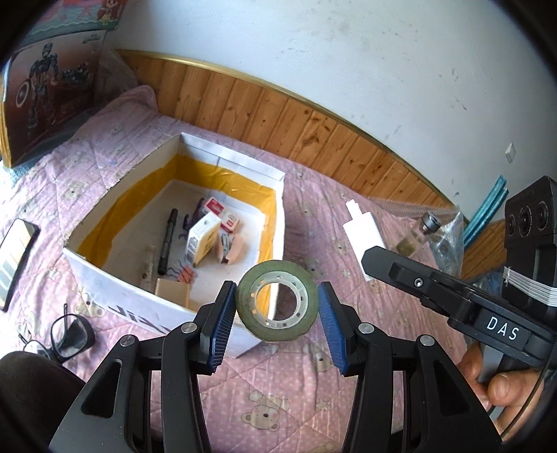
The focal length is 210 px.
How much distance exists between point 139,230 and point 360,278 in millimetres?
471

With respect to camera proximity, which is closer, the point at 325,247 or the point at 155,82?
the point at 325,247

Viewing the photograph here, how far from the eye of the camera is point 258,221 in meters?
0.453

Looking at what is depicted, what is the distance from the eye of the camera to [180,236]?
340mm

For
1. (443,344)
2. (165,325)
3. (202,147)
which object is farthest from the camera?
(443,344)

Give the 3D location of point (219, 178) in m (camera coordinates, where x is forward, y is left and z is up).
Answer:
(0.411, 0.111, 0.105)

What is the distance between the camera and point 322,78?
542 millimetres

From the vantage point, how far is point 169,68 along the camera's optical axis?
507 mm

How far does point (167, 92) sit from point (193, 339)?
2.638ft

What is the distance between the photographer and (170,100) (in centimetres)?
59.0

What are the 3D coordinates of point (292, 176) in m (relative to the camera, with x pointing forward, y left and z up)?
(0.670, -0.053, 0.176)

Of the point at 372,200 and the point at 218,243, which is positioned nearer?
the point at 218,243

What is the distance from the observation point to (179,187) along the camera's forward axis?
1.356 feet

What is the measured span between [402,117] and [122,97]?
0.967 metres

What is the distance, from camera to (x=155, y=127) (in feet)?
1.801

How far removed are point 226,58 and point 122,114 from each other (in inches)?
14.94

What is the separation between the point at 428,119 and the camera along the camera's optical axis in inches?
22.35

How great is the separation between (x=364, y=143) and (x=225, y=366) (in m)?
0.761

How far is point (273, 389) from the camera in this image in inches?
9.23

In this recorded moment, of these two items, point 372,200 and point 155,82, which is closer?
point 155,82

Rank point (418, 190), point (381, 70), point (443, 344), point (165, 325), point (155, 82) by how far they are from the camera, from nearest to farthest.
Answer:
point (165, 325)
point (443, 344)
point (381, 70)
point (155, 82)
point (418, 190)

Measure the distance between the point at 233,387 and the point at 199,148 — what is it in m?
0.395

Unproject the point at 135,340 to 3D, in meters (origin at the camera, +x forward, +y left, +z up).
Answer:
(0.065, 0.057, -0.044)
